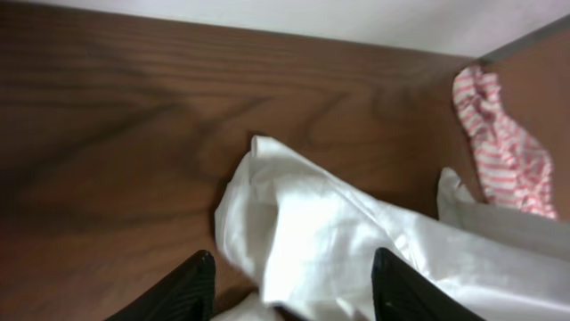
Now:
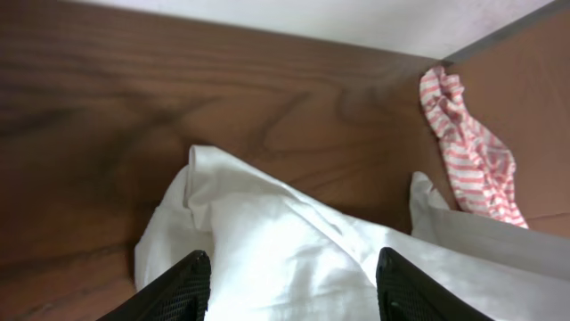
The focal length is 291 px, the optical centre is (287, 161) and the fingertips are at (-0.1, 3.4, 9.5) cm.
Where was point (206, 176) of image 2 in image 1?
[265, 160]
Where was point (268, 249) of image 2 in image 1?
[317, 218]
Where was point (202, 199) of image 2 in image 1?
[262, 178]
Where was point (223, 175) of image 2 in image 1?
[278, 160]
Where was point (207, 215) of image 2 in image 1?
[269, 190]
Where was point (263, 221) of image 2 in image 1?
[312, 196]
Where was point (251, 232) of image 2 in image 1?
[303, 203]
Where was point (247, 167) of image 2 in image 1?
[296, 155]
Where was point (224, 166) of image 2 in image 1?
[279, 153]
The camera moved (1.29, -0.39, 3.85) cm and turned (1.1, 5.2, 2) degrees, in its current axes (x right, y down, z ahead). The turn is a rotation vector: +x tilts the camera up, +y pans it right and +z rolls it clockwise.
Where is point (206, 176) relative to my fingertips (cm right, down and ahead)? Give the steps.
Match in image 1: (265, 160)
Lens distortion: small
With the camera's turn undone = (265, 160) rotated by (-1.1, -5.2, -2) degrees = (238, 167)
Disparity in x = 238 - 206 = 32 px
Pixels from centre = 238 - 287 = -49 px
Depth = (focal length * move right - pixels from centre * move ahead) / disparity = (291 * 1.29 - (-49) * 3.85) / 32 = (375.39 - (-188.65)) / 32 = 564.04 / 32 = 17.6 cm
Right of the camera = (x - centre x) * depth / focal length = (206 - 287) * 17.6 / 291 = -4.9 cm
Down from the camera = (y - centre y) * depth / focal length = (176 - 161) * 17.6 / 291 = 0.9 cm
From the fingertips = (right, down, depth) - fingertips = (-4.9, 0.9, 17.6) - (-0.1, 3.4, 9.5) = (-4.8, -2.5, 8.1) cm
Between the fingers? no
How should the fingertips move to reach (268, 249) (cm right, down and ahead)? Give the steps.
Match in image 1: (317, 218)
Lens distortion: small
With the camera's turn undone = (317, 218) rotated by (-1.1, -5.2, -2) degrees = (293, 223)
Disparity in y = 223 - 249 = -26 px
Pixels from centre = 223 - 161 = 62 px
Depth = (focal length * move down - pixels from centre * move ahead) / disparity = (291 * (-0.39) - 62 * 3.85) / (-26) = (-113.49 - 238.7) / (-26) = -352.19 / (-26) = 13.5 cm
Right of the camera = (x - centre x) * depth / focal length = (268 - 287) * 13.5 / 291 = -0.9 cm
Down from the camera = (y - centre y) * depth / focal length = (249 - 161) * 13.5 / 291 = 4.1 cm
From the fingertips = (right, down, depth) - fingertips = (-0.9, 4.1, 13.5) - (-0.1, 3.4, 9.5) = (-0.8, 0.7, 4.0) cm
Between the fingers? no
